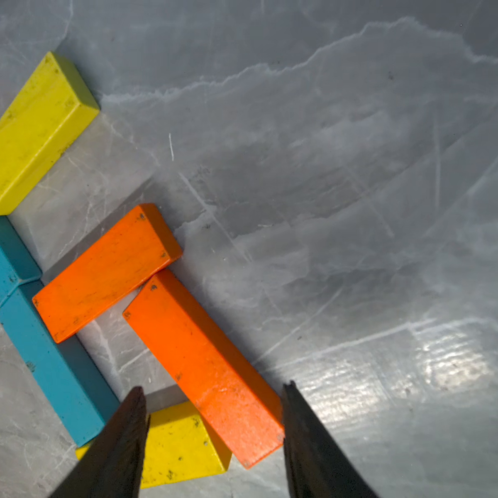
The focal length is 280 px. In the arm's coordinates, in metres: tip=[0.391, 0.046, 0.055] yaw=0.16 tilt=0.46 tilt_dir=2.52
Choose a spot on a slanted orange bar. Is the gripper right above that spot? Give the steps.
Slanted orange bar: at (203, 353)
Spot straight below the gripper: (246, 342)
Offset right in the picture ≈ -0.017 m
Offset up in the picture ≈ -0.001 m
Picture right, in the arm's axes = (cos(yaw), sin(yaw)) = (cos(0.16), sin(0.16)) = (0.987, 0.159)
Picture up, in the arm's axes = (-sin(yaw), cos(yaw)) = (-0.159, 0.987)
Move = offset right * picture right + offset up * picture up = -0.017 * (0.987, 0.159) + (-0.001) * (-0.159, 0.987) = (-0.017, -0.004) m
Goal = tip + move = (0.391, 0.046) + (-0.017, -0.004) = (0.374, 0.042) m
Length of the move = sqrt((-0.017)^2 + (-0.004)^2) = 0.017 m
Lined up (within 0.02 m)? 0.017 < 0.02, so yes
